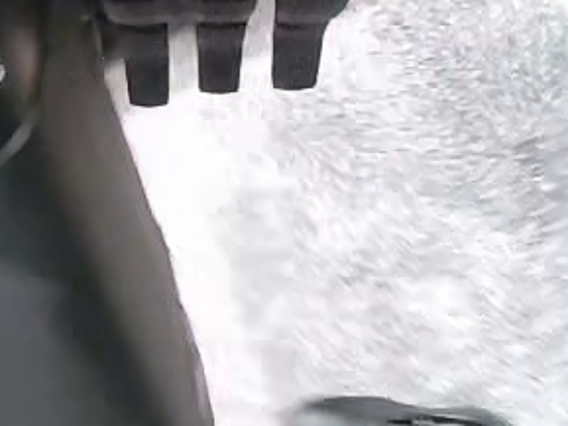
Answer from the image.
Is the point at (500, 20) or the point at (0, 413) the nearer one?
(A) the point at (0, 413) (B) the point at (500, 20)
(A) the point at (0, 413)
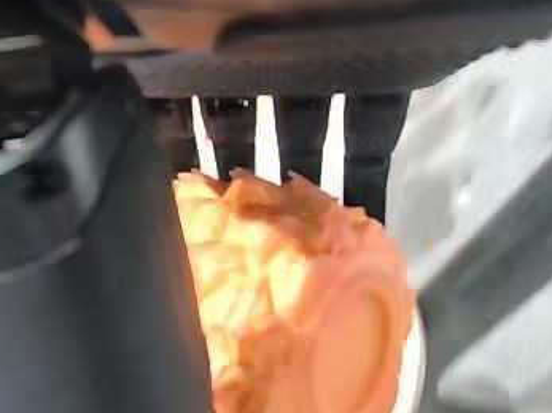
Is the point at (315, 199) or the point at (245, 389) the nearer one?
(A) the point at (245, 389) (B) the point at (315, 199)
(A) the point at (245, 389)
